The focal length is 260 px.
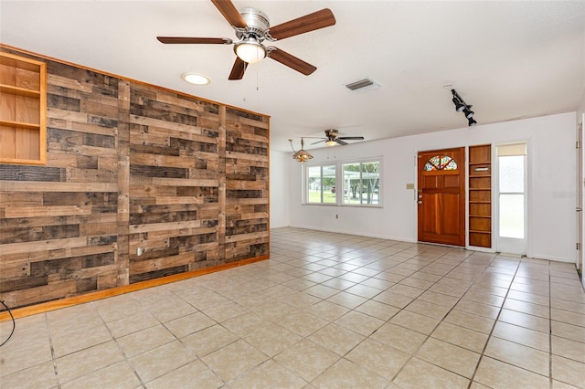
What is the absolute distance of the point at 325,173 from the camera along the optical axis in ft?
27.2

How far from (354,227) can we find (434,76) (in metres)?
4.91

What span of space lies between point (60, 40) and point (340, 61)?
2633mm

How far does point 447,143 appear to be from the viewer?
5758 millimetres

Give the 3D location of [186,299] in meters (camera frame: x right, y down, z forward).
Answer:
(-1.19, 1.18, 2.97)

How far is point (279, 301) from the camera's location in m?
2.89

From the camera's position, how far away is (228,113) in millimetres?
4176

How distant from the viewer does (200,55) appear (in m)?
2.65

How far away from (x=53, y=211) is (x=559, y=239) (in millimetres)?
7344

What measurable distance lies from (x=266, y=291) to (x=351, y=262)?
1.90 m

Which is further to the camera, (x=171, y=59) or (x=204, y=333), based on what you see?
(x=171, y=59)

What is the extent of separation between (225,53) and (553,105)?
498 cm

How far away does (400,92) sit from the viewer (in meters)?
3.58

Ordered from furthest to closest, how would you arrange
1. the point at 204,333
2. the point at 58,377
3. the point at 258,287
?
the point at 258,287
the point at 204,333
the point at 58,377

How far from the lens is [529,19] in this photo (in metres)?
2.07

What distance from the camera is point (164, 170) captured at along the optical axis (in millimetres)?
3471

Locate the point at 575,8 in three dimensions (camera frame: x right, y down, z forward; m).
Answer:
(2.10, -1.38, 1.95)

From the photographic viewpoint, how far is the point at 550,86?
3375mm

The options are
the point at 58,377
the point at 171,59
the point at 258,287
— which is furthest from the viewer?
the point at 258,287

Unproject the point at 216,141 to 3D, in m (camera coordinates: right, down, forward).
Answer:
(-1.16, -0.81, 3.99)

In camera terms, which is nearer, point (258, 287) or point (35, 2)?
point (35, 2)

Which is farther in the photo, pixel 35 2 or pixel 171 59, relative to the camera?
pixel 171 59

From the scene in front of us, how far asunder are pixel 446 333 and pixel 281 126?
4474 mm
